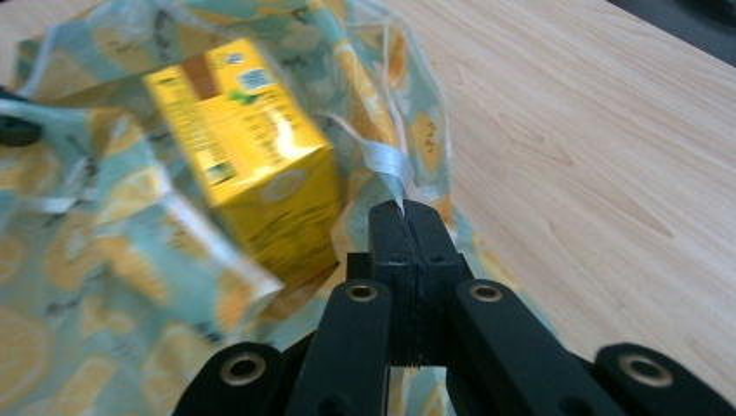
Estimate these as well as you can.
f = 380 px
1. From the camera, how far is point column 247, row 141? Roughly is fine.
Approx. 12 centimetres
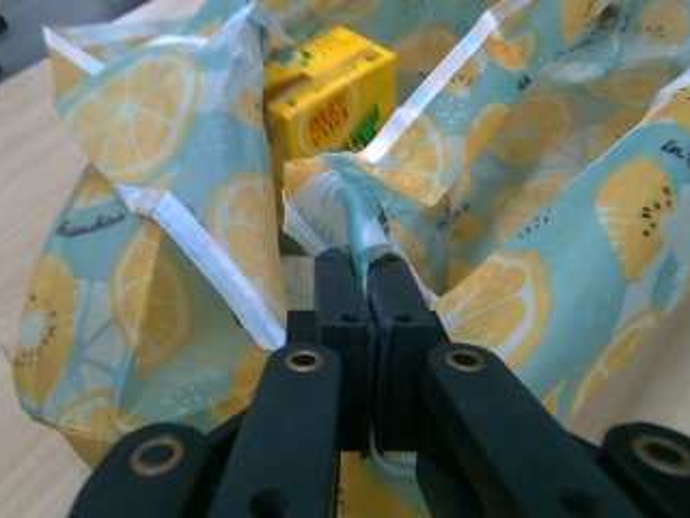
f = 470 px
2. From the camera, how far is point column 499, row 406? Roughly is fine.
Approx. 6 centimetres
